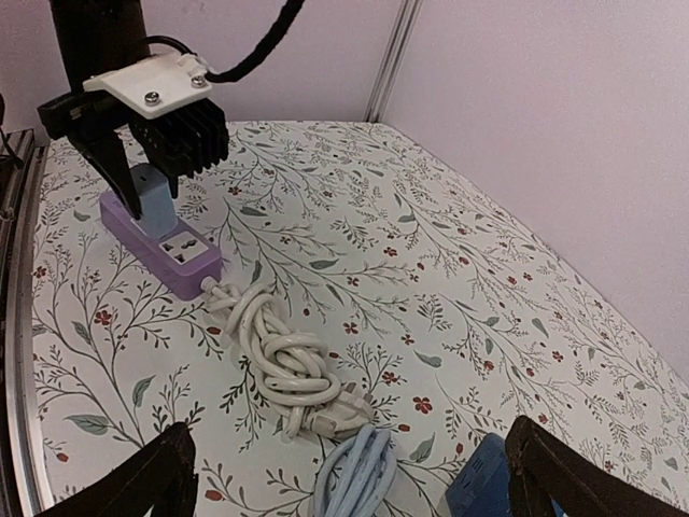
Left or right of the gripper: the light-blue rectangular plug at column 157, row 212?
That's left.
Find the left/right offset of the purple plastic power strip at column 178, row 257 relative to the tips of the gripper. Roughly is fine.
I'd say 0.14 m to the left.
Along the line the hand is pointing, how far ahead of the fingertips does the purple plastic power strip at column 178, row 257 lie? Roughly is fine.
0.20 m ahead.
What is the depth value of the light-blue rectangular plug at column 157, row 212? Roughly is fine.
Somewhere near 0.24 m.
